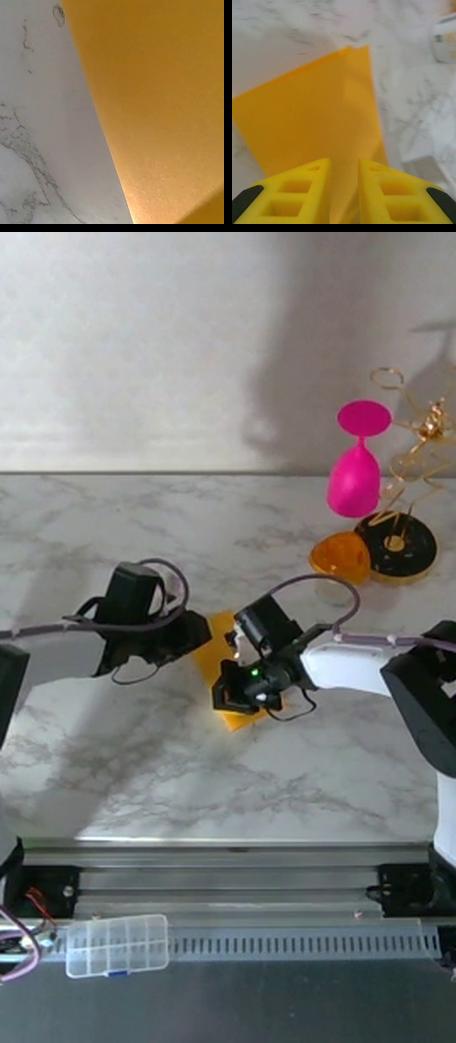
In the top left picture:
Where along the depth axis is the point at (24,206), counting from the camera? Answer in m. 0.120
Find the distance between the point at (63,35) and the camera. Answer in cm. 8.9
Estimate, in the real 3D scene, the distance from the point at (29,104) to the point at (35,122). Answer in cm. 0.6
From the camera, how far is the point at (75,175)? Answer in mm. 98
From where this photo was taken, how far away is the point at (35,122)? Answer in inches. 4.1
